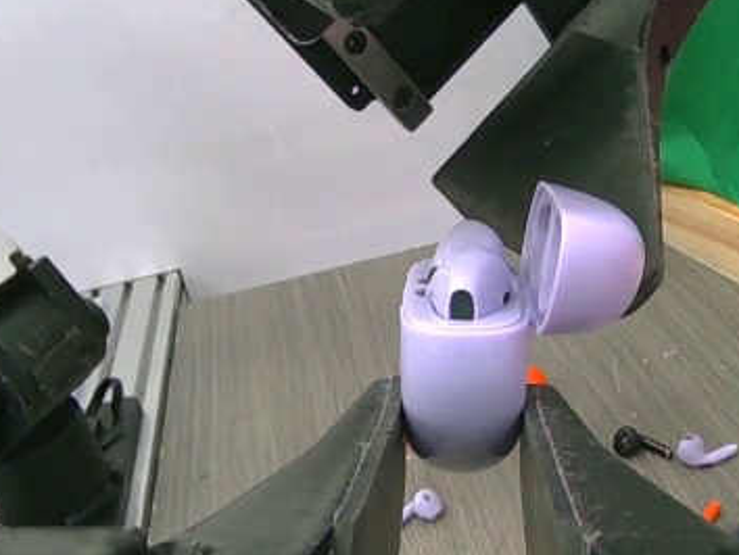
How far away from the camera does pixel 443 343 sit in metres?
0.12

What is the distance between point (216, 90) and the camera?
716mm

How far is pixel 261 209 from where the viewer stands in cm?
76.4

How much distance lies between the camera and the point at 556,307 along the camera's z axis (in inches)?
4.72

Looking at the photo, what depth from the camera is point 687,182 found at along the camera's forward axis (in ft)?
1.96

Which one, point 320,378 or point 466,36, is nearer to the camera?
point 466,36

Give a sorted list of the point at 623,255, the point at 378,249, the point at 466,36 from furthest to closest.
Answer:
1. the point at 378,249
2. the point at 466,36
3. the point at 623,255

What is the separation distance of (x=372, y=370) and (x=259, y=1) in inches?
16.05

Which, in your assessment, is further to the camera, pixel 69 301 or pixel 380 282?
pixel 380 282

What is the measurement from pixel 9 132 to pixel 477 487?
0.50 metres

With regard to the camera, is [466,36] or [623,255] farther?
[466,36]

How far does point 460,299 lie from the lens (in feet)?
0.40

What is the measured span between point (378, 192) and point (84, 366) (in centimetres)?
37.1

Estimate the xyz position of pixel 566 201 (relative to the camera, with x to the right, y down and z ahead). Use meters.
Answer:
(0.031, -0.012, 0.125)

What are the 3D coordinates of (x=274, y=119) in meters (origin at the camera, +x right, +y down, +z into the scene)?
(-0.080, -0.136, 0.731)

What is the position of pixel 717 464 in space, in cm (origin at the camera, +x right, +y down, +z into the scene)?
(18.5, 10.0, 41.6)

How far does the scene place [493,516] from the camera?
16.65 inches

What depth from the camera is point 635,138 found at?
0.17 meters

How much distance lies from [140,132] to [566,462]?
2.226 feet

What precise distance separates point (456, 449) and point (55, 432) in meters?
0.38

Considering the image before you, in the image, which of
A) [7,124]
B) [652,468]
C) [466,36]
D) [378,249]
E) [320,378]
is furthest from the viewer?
[378,249]

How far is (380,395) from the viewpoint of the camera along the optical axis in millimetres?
136

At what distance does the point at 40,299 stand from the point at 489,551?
0.26 meters
